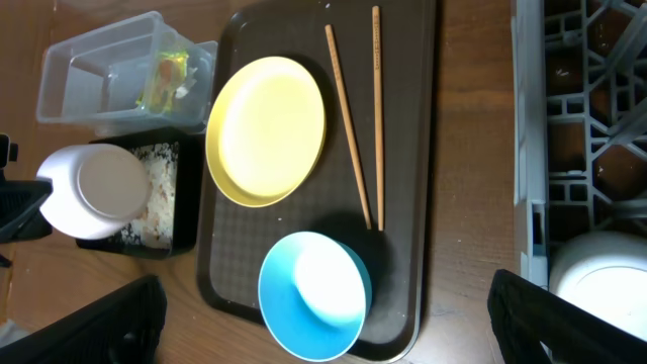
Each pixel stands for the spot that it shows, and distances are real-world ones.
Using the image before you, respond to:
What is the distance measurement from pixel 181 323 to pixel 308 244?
258 mm

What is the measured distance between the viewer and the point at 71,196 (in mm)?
346

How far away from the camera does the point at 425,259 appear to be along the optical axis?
0.993ft

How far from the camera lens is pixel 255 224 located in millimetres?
409

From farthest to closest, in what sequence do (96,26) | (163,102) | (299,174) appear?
1. (96,26)
2. (163,102)
3. (299,174)

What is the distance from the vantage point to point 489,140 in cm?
28.6

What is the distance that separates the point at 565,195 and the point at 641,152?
54 millimetres

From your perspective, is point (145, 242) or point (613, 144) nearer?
point (613, 144)

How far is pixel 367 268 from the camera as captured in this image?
1.078 ft

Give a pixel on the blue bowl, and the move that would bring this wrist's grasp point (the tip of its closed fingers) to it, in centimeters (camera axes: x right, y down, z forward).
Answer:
(314, 293), offset (-0.6, 8.7, 25.8)

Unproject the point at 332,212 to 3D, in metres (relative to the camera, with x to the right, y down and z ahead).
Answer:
(0.012, 0.035, 0.355)

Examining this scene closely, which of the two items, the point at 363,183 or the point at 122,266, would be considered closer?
the point at 363,183

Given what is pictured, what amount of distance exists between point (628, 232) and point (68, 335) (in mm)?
313

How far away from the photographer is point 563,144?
0.254 metres

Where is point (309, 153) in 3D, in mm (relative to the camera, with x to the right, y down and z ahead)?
(-12, -31, 375)

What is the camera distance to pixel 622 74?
23.8 centimetres

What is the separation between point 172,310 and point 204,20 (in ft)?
1.440

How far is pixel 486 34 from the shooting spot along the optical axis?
0.295 meters
